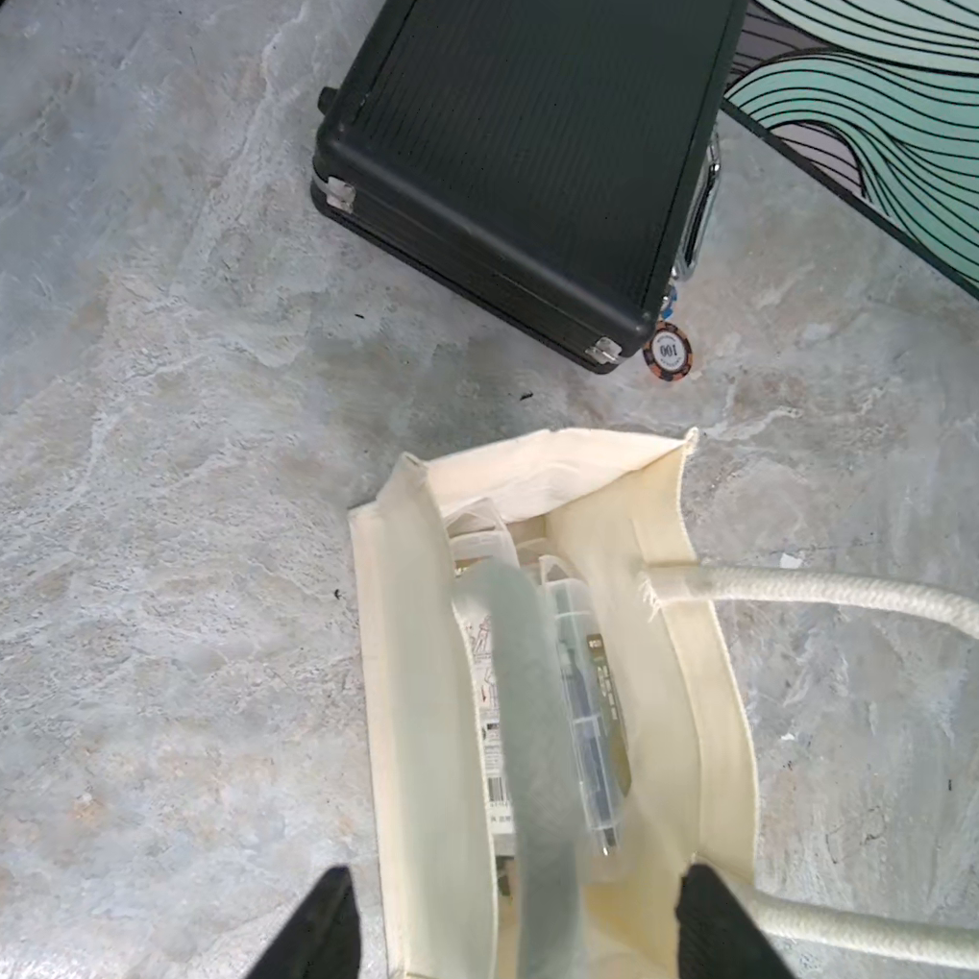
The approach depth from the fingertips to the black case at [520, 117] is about 0.377 meters.
